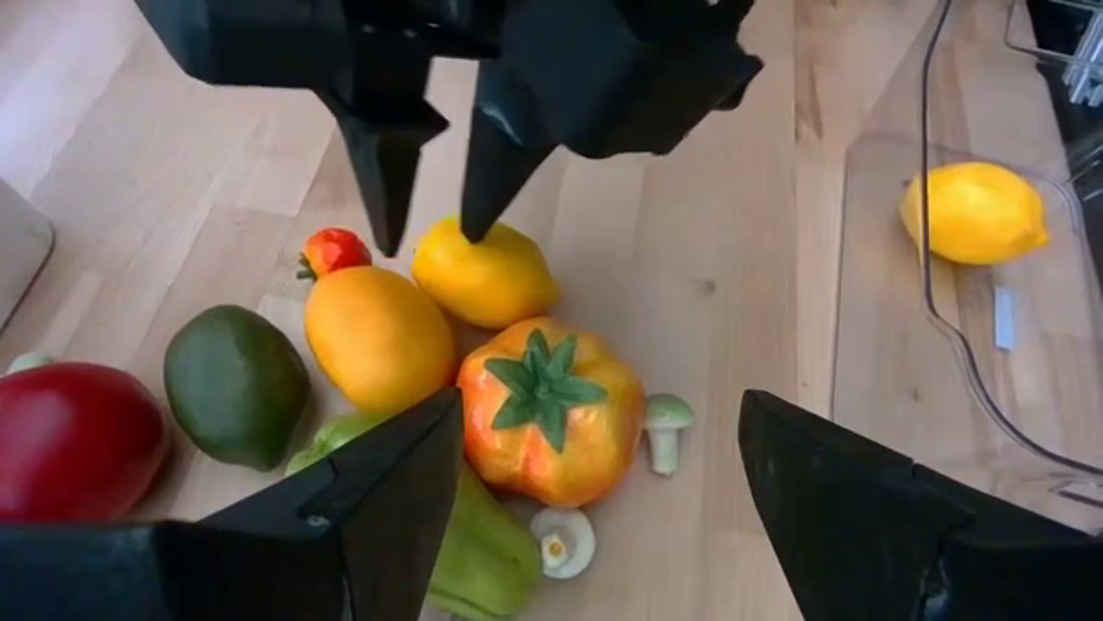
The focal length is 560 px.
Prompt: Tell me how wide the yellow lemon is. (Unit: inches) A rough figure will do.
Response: roughly 3 in

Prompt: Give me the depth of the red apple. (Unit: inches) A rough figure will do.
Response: roughly 8 in

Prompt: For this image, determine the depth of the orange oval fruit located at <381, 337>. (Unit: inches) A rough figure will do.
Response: roughly 9 in

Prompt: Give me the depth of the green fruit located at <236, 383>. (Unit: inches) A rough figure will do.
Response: roughly 9 in

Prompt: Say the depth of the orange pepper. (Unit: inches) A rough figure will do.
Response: roughly 8 in

